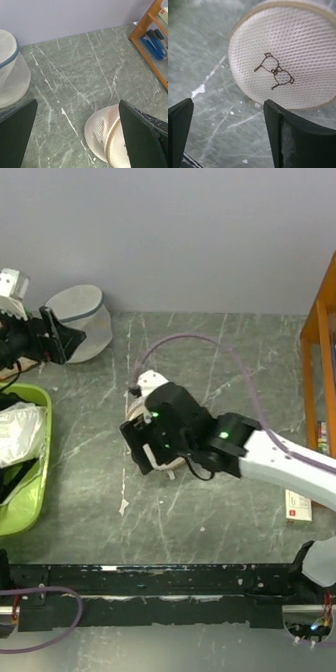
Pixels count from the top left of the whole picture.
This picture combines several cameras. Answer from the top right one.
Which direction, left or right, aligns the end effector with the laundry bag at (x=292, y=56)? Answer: Right
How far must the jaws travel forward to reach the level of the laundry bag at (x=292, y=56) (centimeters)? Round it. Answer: 7 cm
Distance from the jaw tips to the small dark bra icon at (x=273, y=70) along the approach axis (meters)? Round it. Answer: 0.07 m
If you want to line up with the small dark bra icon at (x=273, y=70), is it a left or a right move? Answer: Right
